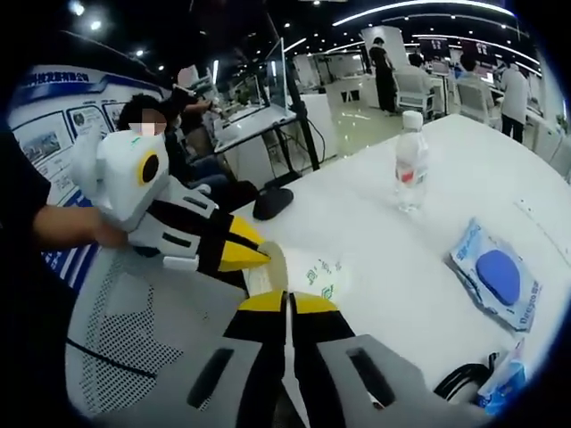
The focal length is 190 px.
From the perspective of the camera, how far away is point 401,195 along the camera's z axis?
0.295 metres

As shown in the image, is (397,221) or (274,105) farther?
(274,105)

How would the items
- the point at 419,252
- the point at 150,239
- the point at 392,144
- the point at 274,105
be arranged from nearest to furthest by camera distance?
the point at 150,239 < the point at 419,252 < the point at 392,144 < the point at 274,105

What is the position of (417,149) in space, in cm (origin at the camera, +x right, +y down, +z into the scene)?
(19.4, -9.2, 22.5)

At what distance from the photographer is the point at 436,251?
0.224 meters

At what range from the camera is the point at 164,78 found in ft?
9.539

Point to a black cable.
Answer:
(464,379)

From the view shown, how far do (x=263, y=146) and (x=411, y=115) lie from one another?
1.651 metres

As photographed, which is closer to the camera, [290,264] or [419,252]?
[290,264]

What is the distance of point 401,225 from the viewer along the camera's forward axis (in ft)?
0.939

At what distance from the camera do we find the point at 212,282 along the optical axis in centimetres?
24.1

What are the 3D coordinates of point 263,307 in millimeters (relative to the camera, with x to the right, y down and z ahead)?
(-13, 50, 87)

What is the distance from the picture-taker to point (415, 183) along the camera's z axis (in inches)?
9.90

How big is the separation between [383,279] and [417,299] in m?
0.061

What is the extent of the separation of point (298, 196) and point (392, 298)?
29.8 cm

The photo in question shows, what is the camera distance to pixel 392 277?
22.6 centimetres

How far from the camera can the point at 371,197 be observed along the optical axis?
1.187 ft

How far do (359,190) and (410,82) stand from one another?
279.9 cm
